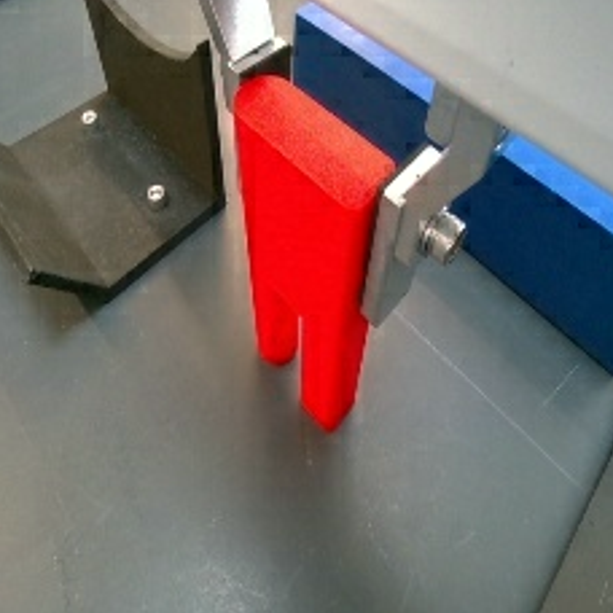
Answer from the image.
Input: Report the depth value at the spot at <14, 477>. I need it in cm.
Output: It's 16.8 cm away.
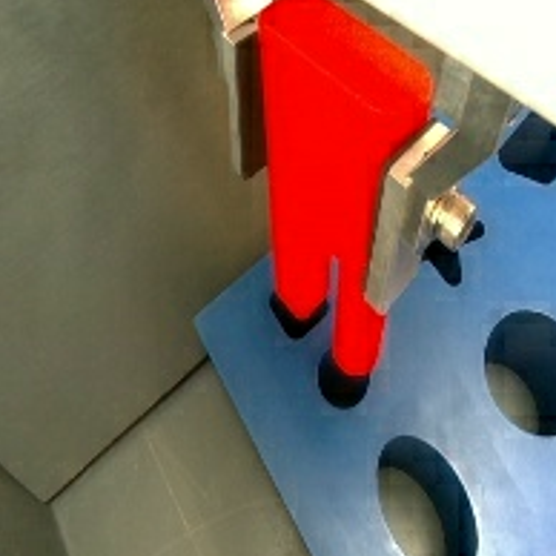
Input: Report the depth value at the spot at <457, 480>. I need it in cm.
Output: It's 17.6 cm away.
